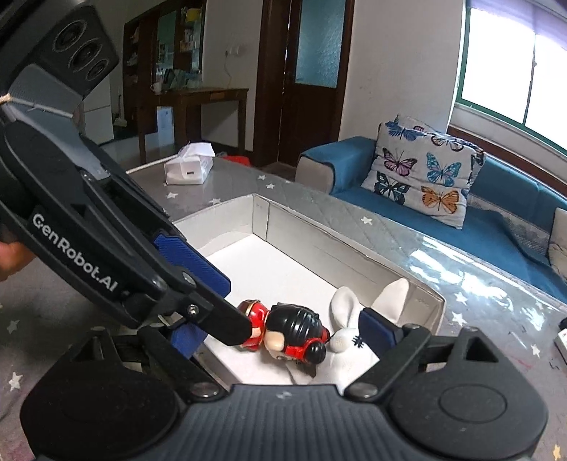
* **straight-line distance the doll at <291, 329> to the spot at pixel <266, 73>:** 2509 mm
* **the spot at pixel <266, 206>/the spot at pixel <477, 85> closer to camera:** The spot at pixel <266, 206>
* **the spot at pixel <219, 145> to the spot at pixel <359, 188> depth separation:** 1372 mm
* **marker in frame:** No
* **the white tissue box at <189, 166> to the spot at pixel <282, 21> dist:** 2343 mm
